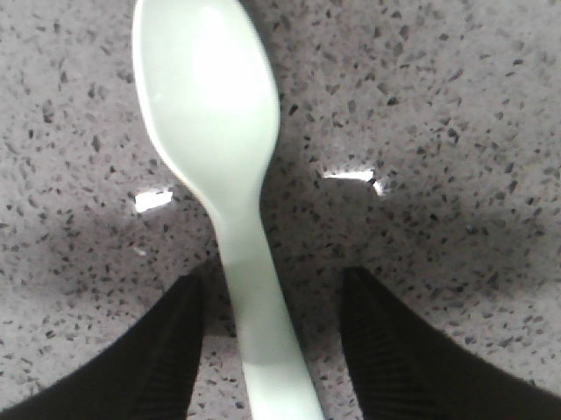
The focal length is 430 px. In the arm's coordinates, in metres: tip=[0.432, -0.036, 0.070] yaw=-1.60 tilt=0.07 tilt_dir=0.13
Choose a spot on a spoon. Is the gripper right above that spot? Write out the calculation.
Spoon: pixel (207, 89)
Going straight down, the gripper lands at: (272, 302)
Error right in the image ≈ -0.017 m
Error up in the image ≈ 0.058 m
Image right, in the arm's axes = (cos(yaw), sin(yaw)) = (cos(-1.60), sin(-1.60)) = (-0.029, -1.000)
Image up, in the arm's axes = (-sin(yaw), cos(yaw)) = (1.000, -0.029)
Move = error right × image right + error up × image up = -0.017 × (-0.029, -1.000) + 0.058 × (1.000, -0.029) = (0.058, 0.015) m
Goal = tip + move = (0.432, -0.036) + (0.058, 0.015) = (0.490, -0.021) m
Distance to move = √(0.058² + 0.015²) = 0.060 m
Lined up (within 0.02 m)? 0.060 ≥ 0.02, so no
